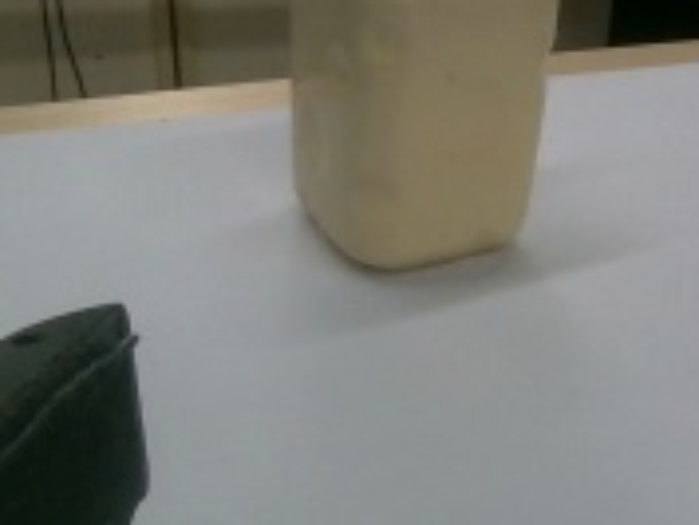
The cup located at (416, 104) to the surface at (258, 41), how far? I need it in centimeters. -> 138.8 centimeters.
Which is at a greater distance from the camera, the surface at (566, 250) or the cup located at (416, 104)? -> The surface at (566, 250).
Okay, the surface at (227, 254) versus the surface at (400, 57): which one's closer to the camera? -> The surface at (400, 57).
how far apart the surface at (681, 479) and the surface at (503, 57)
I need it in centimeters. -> 15.4 centimeters.
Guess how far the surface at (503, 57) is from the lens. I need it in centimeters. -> 29.8 centimeters.
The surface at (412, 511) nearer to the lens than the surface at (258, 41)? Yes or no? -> Yes.
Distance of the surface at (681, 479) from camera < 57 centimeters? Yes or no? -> Yes.
